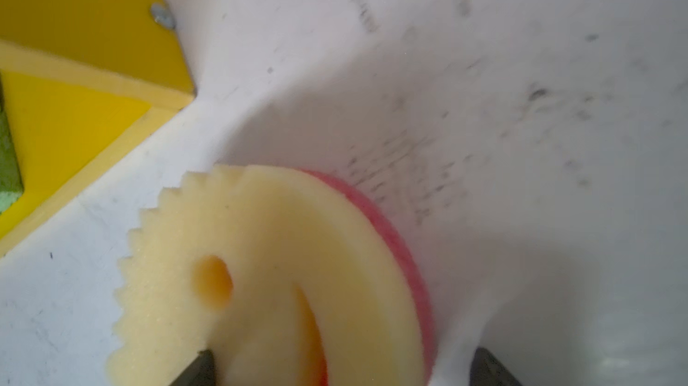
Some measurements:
<question>to get to the round smiley sponge, which way does the gripper go and how far on each axis
(A) left 2.0 centimetres; up 3.2 centimetres; forward 0.4 centimetres (B) left 2.0 centimetres; down 3.2 centimetres; forward 0.4 centimetres</question>
<answer>(A) left 2.0 centimetres; up 3.2 centimetres; forward 0.4 centimetres</answer>
